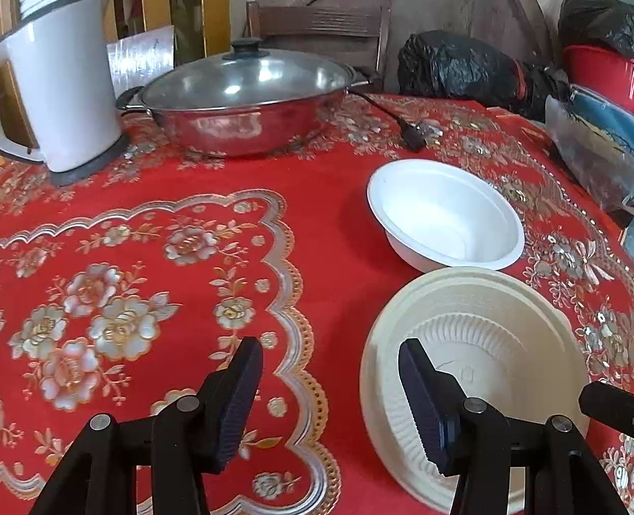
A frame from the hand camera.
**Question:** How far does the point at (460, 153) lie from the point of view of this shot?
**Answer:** Measured from the camera, the point at (460, 153) is 14.8 inches away.

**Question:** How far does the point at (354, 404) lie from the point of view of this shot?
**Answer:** Measured from the camera, the point at (354, 404) is 6.6 inches away.

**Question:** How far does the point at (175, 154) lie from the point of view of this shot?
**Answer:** Measured from the camera, the point at (175, 154) is 13.6 inches away.

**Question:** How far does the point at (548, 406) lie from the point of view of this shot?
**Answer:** Measured from the camera, the point at (548, 406) is 5.3 inches away.

